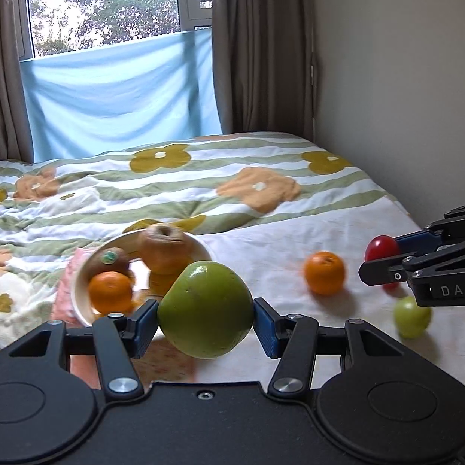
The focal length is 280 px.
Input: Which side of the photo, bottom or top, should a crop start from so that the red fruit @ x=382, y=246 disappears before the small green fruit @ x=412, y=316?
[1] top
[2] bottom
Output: [1] top
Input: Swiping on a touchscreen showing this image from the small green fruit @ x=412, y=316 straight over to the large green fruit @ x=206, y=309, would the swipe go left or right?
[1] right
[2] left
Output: [2] left
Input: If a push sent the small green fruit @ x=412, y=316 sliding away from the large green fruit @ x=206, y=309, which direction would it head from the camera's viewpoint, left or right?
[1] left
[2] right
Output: [2] right
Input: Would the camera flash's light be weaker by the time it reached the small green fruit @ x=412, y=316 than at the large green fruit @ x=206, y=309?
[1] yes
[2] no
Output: [1] yes
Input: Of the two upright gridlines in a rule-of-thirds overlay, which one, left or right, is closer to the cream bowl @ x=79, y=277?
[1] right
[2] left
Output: [2] left
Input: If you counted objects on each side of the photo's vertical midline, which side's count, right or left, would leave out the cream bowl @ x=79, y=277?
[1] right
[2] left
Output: [1] right
